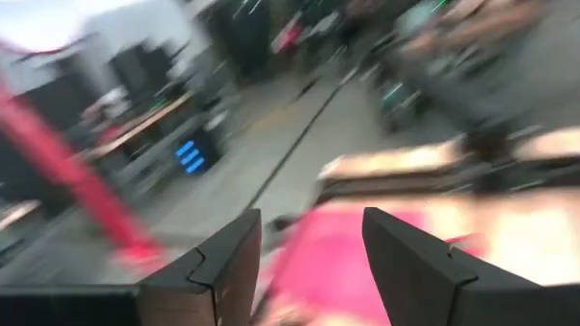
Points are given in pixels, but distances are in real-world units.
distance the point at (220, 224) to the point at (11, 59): 2.748 m
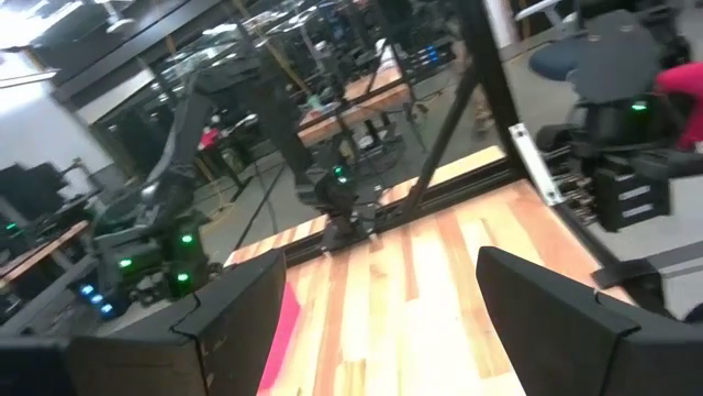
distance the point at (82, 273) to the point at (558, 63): 4.156 m
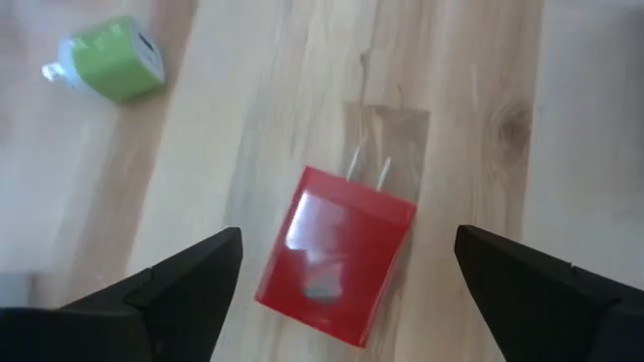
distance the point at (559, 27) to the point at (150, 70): 0.202 m
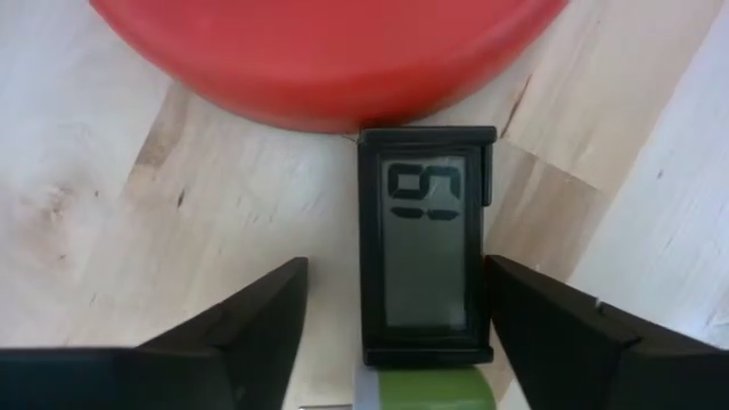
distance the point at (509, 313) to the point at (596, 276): 0.036 m
